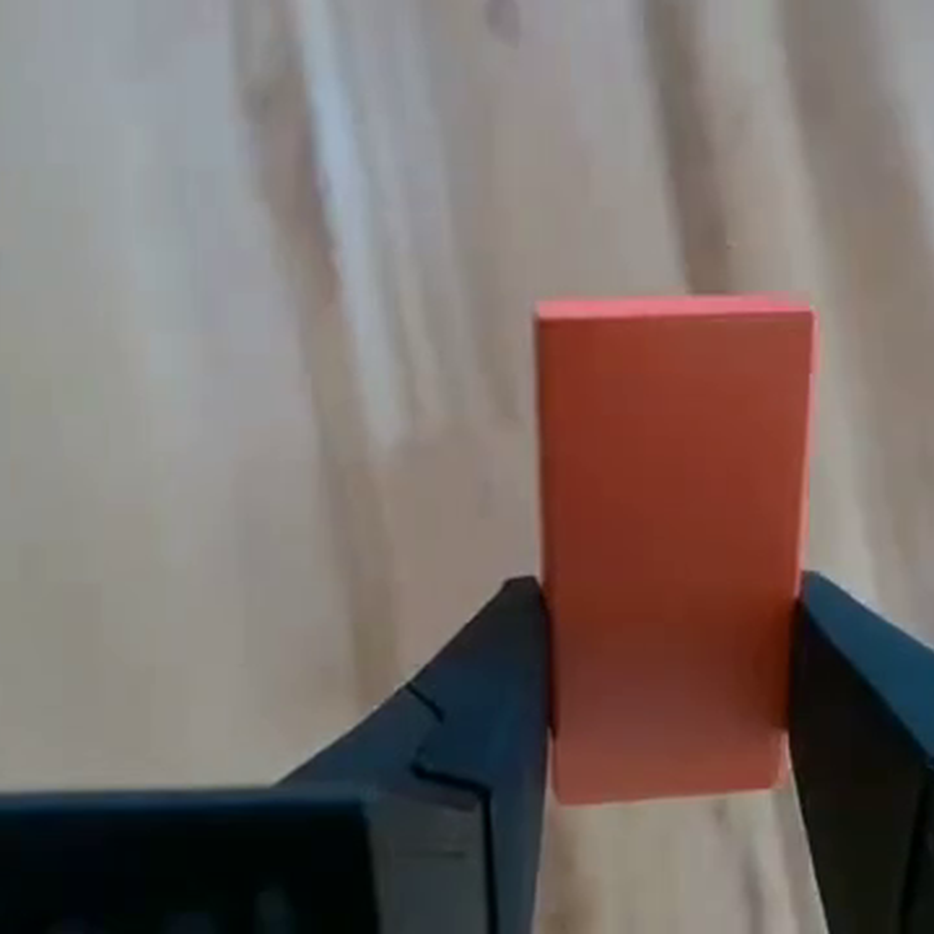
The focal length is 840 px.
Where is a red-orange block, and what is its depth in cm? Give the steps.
Position in the image: (673, 374)
Edge pixels: (543, 550), (800, 550)
Size in the image = 800 − 543 = 257 px
Physical size ≈ 2.9 cm
Depth = focal length × physical size ÷ size in the image = 840 × 2.9 ÷ 257 = 9.5 cm
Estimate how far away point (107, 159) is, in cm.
17.9
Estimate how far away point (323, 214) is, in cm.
19.4
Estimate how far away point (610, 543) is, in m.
0.093
